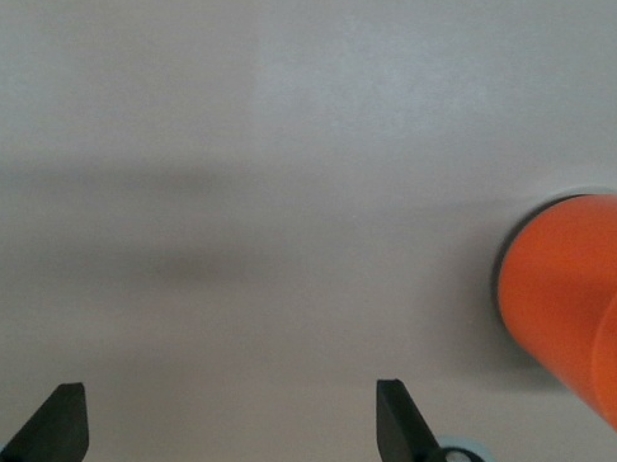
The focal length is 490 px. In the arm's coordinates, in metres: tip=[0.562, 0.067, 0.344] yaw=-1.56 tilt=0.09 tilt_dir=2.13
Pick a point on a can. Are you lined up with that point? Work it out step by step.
Can: at (593, 309)
Where the gripper would land: (275, 213)
Gap right in the image ≈ 0.236 m
Gap up in the image ≈ -0.045 m
Image right, in the arm's axes = (cos(yaw), sin(yaw)) = (cos(-1.56), sin(-1.56)) = (0.011, -1.000)
Image up, in the arm's axes = (-sin(yaw), cos(yaw)) = (1.000, 0.011)
Move = gap right × image right + gap up × image up = 0.236 × (0.011, -1.000) + (-0.045) × (1.000, 0.011) = (-0.042, -0.236) m
New position = tip + move = (0.562, 0.067) + (-0.042, -0.236) = (0.520, -0.169) m
Distance to move = √((-0.042)² + (-0.236)²) = 0.240 m
Lined up (within 0.02 m)? 0.240 ≥ 0.02, so no
